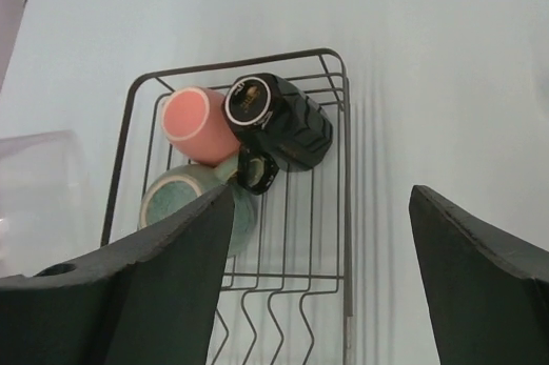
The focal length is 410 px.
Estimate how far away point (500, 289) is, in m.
0.075
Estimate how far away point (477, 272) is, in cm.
8.6
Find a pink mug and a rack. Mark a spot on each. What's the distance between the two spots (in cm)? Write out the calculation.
Pink mug: at (196, 128), depth ≈ 39.2 cm
Rack: at (282, 323), depth ≈ 43.7 cm
Offset across the image ≈ 22.0 cm
Depth offset = 43.7 − 39.2 = 4.5 cm
Distance = √(offset across the image² + depth offset²) = √(22.0² + 4.5²) = 22.5 cm
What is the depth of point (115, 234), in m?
0.540
